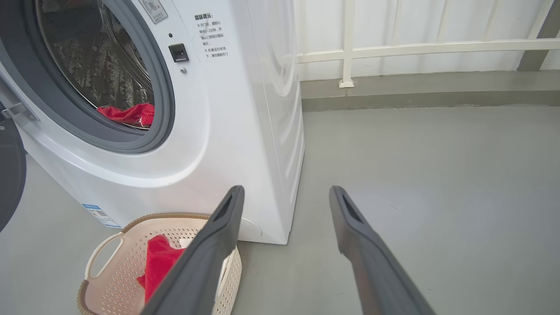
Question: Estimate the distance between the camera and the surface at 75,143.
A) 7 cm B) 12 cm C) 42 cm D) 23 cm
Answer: C) 42 cm

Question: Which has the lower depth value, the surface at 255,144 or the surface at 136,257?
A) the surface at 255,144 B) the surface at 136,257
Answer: A) the surface at 255,144

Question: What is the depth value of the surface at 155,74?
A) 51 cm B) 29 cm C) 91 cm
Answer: B) 29 cm

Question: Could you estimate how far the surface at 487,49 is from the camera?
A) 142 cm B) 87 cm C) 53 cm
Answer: B) 87 cm

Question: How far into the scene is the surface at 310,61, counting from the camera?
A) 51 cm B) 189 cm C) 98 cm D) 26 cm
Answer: C) 98 cm

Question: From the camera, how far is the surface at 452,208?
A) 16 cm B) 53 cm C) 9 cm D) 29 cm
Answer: B) 53 cm

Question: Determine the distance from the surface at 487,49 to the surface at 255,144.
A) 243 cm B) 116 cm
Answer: B) 116 cm

